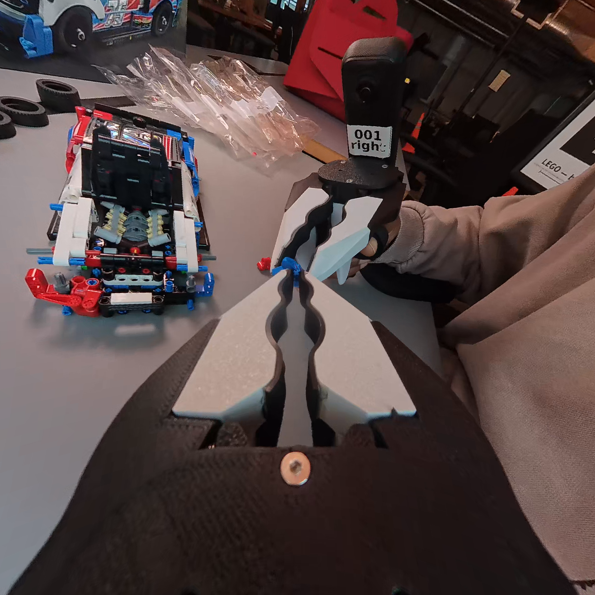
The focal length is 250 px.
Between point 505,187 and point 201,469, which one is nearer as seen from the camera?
point 201,469

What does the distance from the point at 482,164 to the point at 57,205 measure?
144.5 cm

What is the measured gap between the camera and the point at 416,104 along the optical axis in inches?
174.95

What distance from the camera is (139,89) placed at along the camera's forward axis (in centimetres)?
43.6

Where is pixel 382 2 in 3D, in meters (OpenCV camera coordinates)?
(0.228, -0.794, 0.673)

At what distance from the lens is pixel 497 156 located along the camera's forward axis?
1.061m

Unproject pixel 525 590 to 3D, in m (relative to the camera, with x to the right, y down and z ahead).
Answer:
(0.034, 0.043, 0.037)

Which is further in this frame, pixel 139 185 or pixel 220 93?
pixel 220 93

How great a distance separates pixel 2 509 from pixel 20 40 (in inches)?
22.52

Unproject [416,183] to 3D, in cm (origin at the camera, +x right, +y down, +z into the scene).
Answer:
(66.6, -63.9, 140.3)

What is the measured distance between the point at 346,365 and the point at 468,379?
0.250 meters

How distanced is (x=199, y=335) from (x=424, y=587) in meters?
0.080

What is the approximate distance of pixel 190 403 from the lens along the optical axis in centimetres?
6.6

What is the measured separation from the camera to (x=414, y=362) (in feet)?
0.258

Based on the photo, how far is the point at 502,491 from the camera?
5.1cm

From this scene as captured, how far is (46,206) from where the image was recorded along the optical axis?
231 mm

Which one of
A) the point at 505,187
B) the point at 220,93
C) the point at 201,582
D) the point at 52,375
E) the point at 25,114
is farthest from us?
the point at 505,187

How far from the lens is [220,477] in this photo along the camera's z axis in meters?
0.049

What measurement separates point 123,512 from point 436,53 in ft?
22.003

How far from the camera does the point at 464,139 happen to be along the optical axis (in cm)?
369.5

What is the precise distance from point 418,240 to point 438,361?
15.1 cm

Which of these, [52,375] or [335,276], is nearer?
[52,375]

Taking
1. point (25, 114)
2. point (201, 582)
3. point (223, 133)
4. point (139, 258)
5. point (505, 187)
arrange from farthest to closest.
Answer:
1. point (505, 187)
2. point (223, 133)
3. point (25, 114)
4. point (139, 258)
5. point (201, 582)
